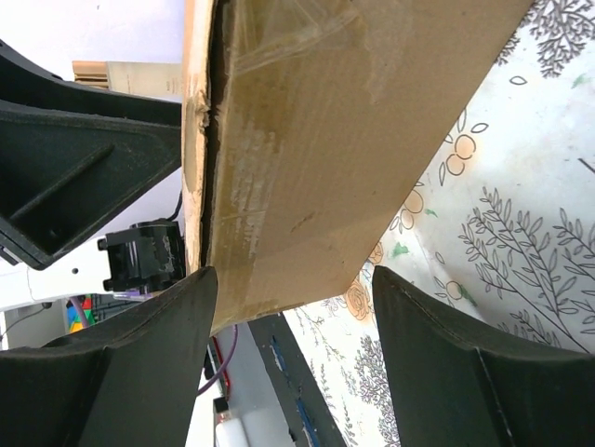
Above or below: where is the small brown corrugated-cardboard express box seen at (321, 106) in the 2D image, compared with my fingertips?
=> Above
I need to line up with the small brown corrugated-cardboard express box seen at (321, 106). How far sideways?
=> Right: 0.8 centimeters
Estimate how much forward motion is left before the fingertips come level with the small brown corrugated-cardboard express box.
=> 1.8 centimeters
